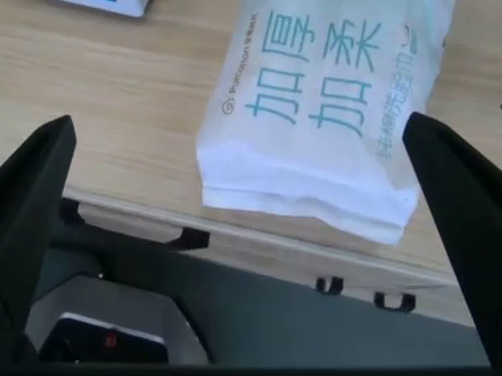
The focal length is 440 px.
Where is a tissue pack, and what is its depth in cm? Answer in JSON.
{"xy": [332, 80], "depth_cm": 19.8}
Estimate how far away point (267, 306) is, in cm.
110.9
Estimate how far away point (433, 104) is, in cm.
26.4
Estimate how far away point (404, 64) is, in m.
0.200
